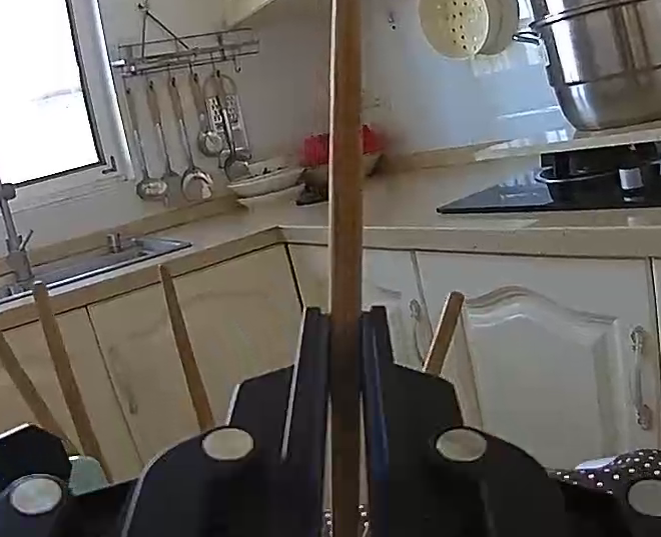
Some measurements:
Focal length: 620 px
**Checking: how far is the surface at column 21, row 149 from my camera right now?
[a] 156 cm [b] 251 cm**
a

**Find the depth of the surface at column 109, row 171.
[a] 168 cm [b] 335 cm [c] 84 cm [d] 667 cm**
a

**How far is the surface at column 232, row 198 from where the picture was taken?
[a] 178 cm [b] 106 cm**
a

